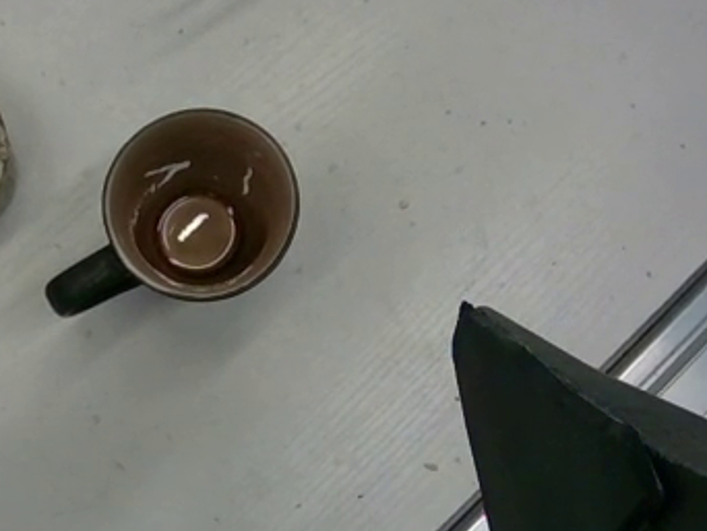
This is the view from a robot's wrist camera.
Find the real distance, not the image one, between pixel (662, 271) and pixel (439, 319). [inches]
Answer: Roughly 4.3 inches.
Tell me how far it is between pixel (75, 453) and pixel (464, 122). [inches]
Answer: I'd say 9.0 inches.
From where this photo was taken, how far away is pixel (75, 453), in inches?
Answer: It's roughly 12.9 inches from the lens.
